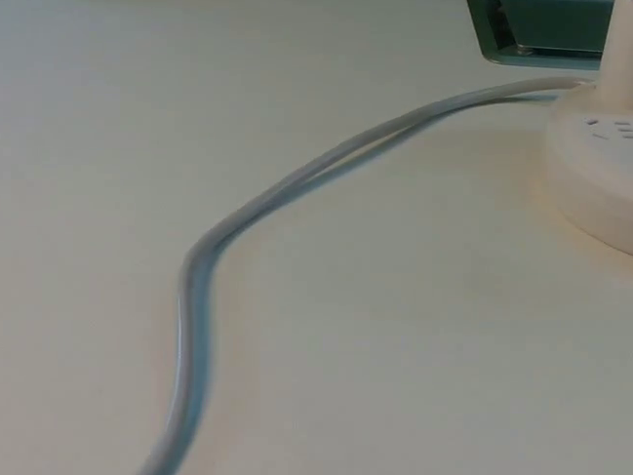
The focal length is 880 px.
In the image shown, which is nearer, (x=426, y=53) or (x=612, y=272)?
(x=612, y=272)

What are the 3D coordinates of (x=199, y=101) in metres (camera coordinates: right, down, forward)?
(-0.060, -0.070, 0.461)

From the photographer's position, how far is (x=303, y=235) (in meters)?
0.373

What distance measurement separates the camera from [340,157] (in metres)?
0.419

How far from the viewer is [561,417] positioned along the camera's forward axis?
0.294 metres

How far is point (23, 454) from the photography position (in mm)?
280

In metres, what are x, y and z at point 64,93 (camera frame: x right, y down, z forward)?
(-0.126, -0.073, 0.461)

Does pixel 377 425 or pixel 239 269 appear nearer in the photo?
pixel 377 425

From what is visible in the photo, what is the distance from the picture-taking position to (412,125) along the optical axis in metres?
0.450

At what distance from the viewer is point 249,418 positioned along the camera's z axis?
0.959 ft

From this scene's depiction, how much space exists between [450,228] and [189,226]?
0.111 m

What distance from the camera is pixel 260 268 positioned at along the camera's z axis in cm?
35.4

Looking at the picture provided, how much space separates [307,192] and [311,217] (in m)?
0.019

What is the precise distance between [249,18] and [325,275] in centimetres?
25.0

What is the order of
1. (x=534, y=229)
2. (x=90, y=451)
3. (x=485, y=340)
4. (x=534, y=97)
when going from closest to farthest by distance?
(x=90, y=451) → (x=485, y=340) → (x=534, y=229) → (x=534, y=97)

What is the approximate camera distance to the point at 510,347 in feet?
1.051

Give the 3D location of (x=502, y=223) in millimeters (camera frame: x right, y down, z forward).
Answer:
(82, -6, 383)

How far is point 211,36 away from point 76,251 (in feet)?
0.682

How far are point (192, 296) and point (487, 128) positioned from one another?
192 mm

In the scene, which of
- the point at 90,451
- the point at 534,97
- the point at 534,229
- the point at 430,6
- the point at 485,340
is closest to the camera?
the point at 90,451

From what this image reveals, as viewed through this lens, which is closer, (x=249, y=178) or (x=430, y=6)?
(x=249, y=178)

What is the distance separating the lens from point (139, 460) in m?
0.278

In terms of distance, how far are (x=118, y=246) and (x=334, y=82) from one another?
0.174 m
